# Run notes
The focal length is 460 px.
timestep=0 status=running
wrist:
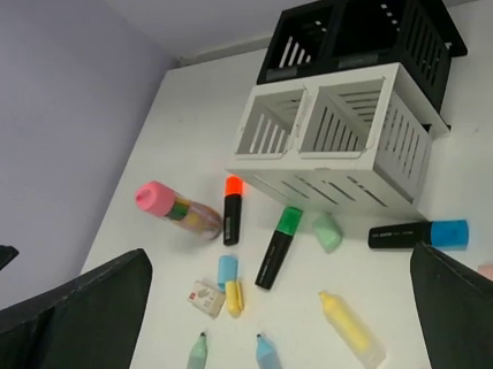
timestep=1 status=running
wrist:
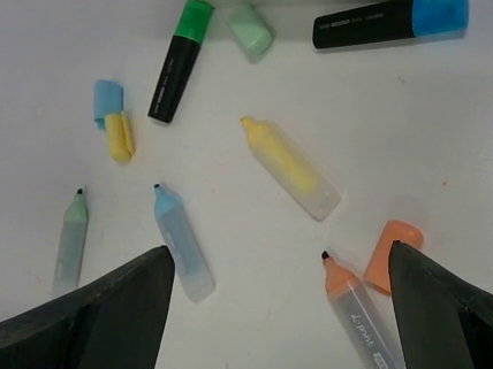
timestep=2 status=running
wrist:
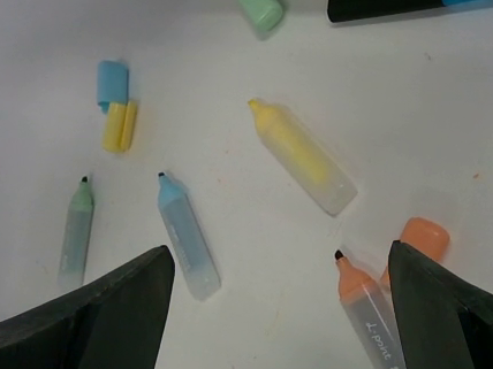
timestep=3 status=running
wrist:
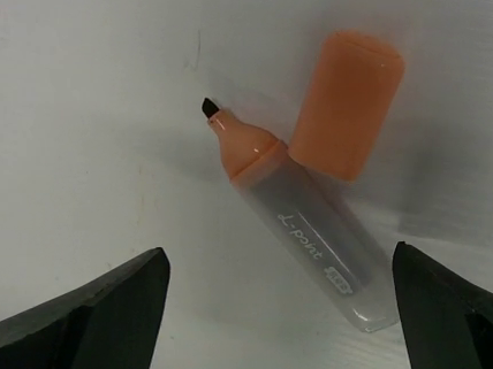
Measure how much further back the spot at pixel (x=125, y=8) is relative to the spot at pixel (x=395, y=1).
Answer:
Around 3.6 cm
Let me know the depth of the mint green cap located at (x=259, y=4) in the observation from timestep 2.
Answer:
Around 31.4 cm
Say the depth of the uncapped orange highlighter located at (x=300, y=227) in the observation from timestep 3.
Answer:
Around 15.8 cm
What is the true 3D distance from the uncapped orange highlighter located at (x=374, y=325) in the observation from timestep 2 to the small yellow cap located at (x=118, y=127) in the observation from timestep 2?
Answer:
Around 26.0 cm
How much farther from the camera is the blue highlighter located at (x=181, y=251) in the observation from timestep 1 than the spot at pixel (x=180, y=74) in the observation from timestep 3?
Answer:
19.1 cm
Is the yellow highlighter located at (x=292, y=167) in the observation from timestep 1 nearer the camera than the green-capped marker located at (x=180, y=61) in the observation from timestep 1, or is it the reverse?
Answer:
The yellow highlighter
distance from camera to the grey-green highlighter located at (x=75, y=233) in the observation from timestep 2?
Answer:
Around 40.6 cm
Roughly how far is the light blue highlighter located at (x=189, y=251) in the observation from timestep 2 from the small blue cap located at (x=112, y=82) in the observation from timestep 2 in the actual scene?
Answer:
Around 17.1 cm
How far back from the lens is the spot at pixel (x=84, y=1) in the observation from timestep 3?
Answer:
Around 16.5 cm
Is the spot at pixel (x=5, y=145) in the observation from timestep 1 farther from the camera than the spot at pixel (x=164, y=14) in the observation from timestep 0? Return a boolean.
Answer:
False
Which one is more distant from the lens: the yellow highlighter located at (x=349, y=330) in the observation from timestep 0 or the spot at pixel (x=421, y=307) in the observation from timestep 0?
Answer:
The yellow highlighter located at (x=349, y=330) in the observation from timestep 0
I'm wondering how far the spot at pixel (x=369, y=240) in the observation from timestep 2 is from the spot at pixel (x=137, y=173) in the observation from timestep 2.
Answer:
Around 21.0 cm
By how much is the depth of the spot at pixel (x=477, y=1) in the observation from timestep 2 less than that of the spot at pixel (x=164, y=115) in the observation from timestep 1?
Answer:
15.3 cm
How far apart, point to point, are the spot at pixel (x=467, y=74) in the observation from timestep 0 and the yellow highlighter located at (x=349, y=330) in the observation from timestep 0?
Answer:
Around 31.4 cm
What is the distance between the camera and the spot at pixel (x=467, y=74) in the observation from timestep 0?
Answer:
Around 49.4 cm
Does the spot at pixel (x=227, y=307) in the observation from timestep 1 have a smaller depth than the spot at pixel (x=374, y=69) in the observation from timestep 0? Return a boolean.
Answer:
True
